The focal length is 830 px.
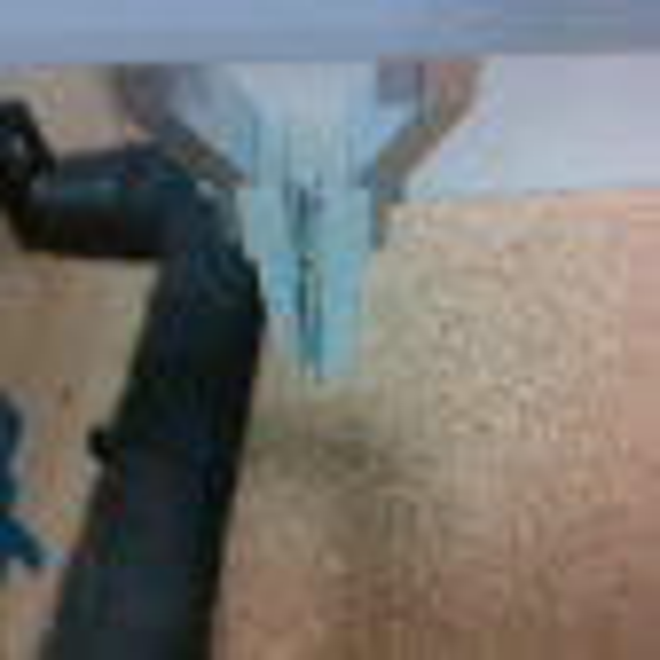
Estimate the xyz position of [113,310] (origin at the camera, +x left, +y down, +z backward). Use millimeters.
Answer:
(82, -8, -305)

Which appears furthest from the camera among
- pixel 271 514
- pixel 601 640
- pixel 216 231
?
pixel 271 514

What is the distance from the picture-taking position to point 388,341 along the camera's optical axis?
382 mm

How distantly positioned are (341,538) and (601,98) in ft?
0.840

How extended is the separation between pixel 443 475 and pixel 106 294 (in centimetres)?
14.9

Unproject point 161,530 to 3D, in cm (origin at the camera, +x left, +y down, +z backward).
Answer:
(3.6, 4.1, -16.9)

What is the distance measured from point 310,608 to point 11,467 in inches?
4.87

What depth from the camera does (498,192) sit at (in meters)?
0.433

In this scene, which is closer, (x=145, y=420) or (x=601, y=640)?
(x=145, y=420)

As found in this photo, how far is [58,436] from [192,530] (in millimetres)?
111

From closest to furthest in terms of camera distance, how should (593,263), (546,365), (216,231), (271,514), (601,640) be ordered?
(216,231) < (601,640) < (271,514) < (546,365) < (593,263)

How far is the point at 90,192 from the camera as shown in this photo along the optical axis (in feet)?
0.764

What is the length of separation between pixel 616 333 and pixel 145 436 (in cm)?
24.9

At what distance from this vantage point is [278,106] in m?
0.418

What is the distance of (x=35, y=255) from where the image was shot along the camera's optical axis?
0.838 feet

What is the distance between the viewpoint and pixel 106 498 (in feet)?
0.566

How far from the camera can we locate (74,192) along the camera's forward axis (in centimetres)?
23.4

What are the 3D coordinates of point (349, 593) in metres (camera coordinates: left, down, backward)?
(-0.004, 0.097, -0.308)

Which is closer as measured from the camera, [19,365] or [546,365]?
[19,365]

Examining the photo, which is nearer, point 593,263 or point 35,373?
point 35,373

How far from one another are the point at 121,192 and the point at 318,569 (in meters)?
0.164

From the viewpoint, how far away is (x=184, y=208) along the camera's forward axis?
219 millimetres

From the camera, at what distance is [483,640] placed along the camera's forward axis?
0.951ft
